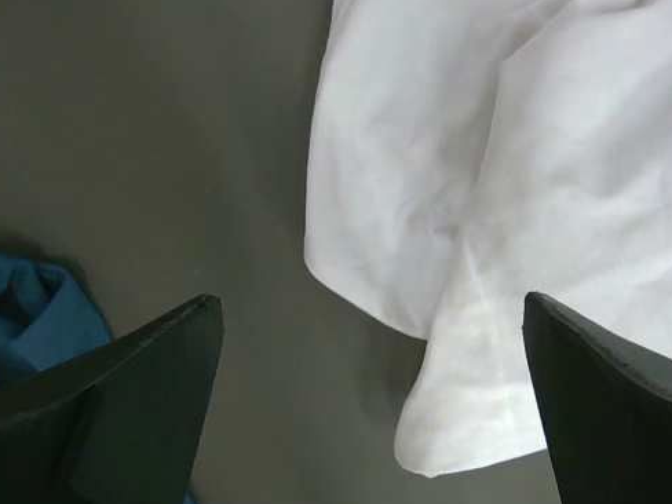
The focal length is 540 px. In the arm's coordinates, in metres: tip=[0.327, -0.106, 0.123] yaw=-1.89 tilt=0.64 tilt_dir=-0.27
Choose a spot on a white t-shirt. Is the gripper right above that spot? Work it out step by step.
White t-shirt: at (557, 113)
Where the gripper would land: (381, 231)
Offset right in the picture ≈ 0.063 m
Offset up in the picture ≈ 0.051 m
Picture right, in the arm's axes = (cos(yaw), sin(yaw)) = (cos(-1.89), sin(-1.89)) = (-0.314, -0.949)
Picture up, in the arm's axes = (-sin(yaw), cos(yaw)) = (0.949, -0.314)
Move = offset right × picture right + offset up × picture up = 0.063 × (-0.314, -0.949) + 0.051 × (0.949, -0.314) = (0.029, -0.076) m
Target = tip + move = (0.327, -0.106) + (0.029, -0.076) = (0.356, -0.182) m
Length of the move = √(0.029² + (-0.076)²) = 0.081 m
Lined up (within 0.02 m)? 0.081 ≥ 0.02, so no
